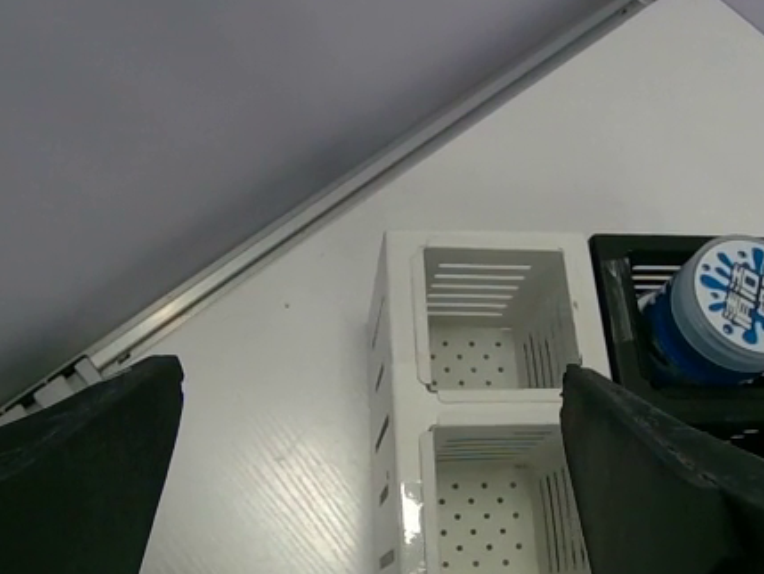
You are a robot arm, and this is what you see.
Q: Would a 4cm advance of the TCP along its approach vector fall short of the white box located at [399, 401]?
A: Yep.
